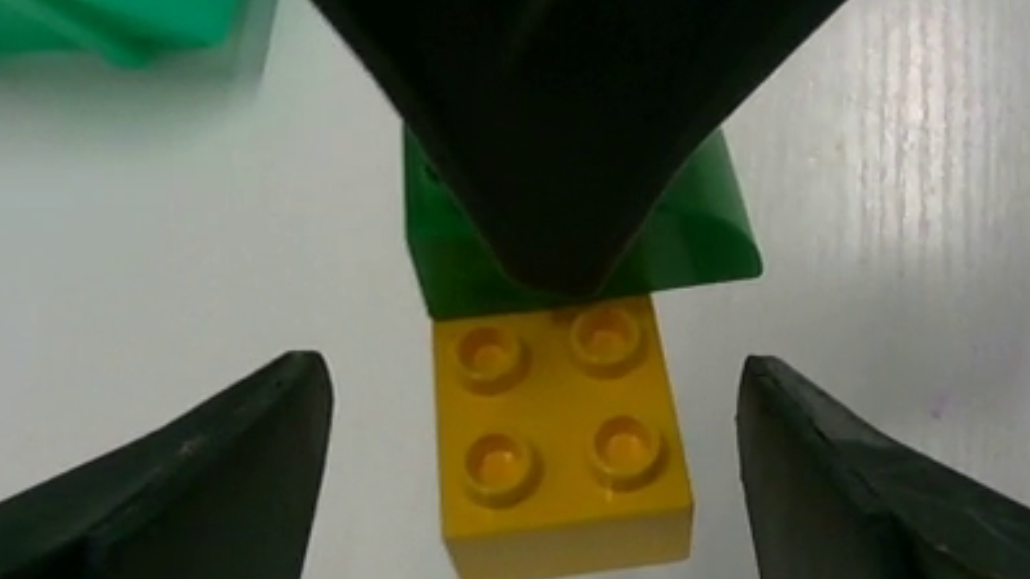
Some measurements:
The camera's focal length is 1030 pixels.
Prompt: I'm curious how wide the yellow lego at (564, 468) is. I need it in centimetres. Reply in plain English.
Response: That'd be about 3.0 centimeters.

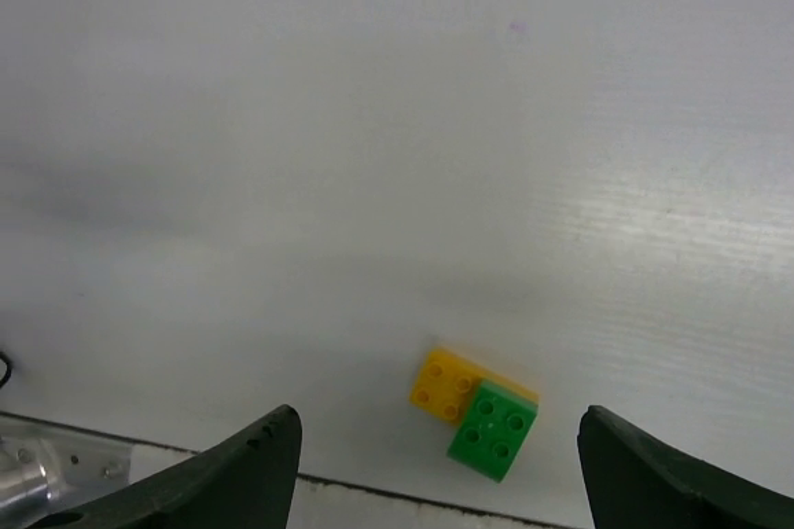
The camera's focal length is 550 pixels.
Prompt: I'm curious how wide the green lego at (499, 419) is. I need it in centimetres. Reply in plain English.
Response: That'd be about 3.1 centimeters.

